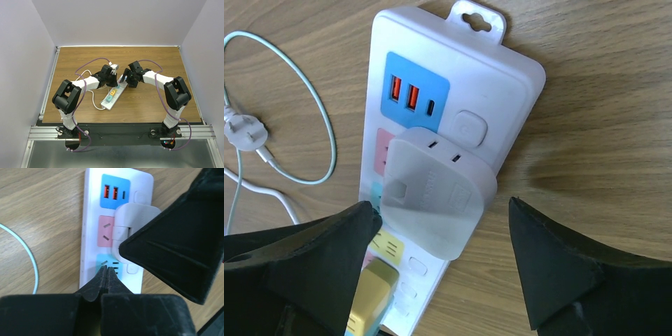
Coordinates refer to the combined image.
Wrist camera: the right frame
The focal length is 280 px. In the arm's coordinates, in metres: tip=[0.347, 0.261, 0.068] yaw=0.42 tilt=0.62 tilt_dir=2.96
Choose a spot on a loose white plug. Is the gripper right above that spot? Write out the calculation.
Loose white plug: pixel (245, 133)
Spot straight below the gripper: (439, 206)
Gap right in the image ≈ -0.209 m
Gap up in the image ≈ -0.003 m
Image right, in the arm's axes = (cos(yaw), sin(yaw)) = (cos(0.42), sin(0.42)) = (0.913, 0.408)
Image up, in the arm's axes = (-sin(yaw), cos(yaw)) = (-0.408, 0.913)
Move = gap right × image right + gap up × image up = -0.209 × (0.913, 0.408) + (-0.003) × (-0.408, 0.913) = (-0.190, -0.088) m
New position = tip + move = (0.347, 0.261) + (-0.190, -0.088) = (0.157, 0.173) m
Distance to move = √((-0.190)² + (-0.088)²) = 0.209 m
Lined up (within 0.02 m)? 0.209 ≥ 0.02, so no
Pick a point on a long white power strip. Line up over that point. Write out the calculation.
Long white power strip: pixel (504, 91)
Spot straight below the gripper: (439, 206)
Gap right in the image ≈ 0.030 m
Gap up in the image ≈ 0.064 m
Image right, in the arm's axes = (cos(yaw), sin(yaw)) = (cos(0.42), sin(0.42)) = (0.913, 0.408)
Image up, in the arm's axes = (-sin(yaw), cos(yaw)) = (-0.408, 0.913)
Move = gap right × image right + gap up × image up = 0.030 × (0.913, 0.408) + 0.064 × (-0.408, 0.913) = (0.001, 0.071) m
New position = tip + move = (0.347, 0.261) + (0.001, 0.071) = (0.348, 0.332) m
Distance to move = √(0.001² + 0.071²) = 0.071 m
Lined up to begin with (within 0.02 m)? 0.071 ≥ 0.02, so no
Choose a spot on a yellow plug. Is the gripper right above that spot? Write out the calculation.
Yellow plug: pixel (367, 294)
Spot straight below the gripper: (439, 206)
Gap right in the image ≈ -0.051 m
Gap up in the image ≈ -0.087 m
Image right, in the arm's axes = (cos(yaw), sin(yaw)) = (cos(0.42), sin(0.42)) = (0.913, 0.408)
Image up, in the arm's axes = (-sin(yaw), cos(yaw)) = (-0.408, 0.913)
Move = gap right × image right + gap up × image up = -0.051 × (0.913, 0.408) + (-0.087) × (-0.408, 0.913) = (-0.011, -0.100) m
New position = tip + move = (0.347, 0.261) + (-0.011, -0.100) = (0.336, 0.161) m
Distance to move = √((-0.011)² + (-0.100)²) = 0.101 m
Lined up (within 0.02 m)? 0.101 ≥ 0.02, so no
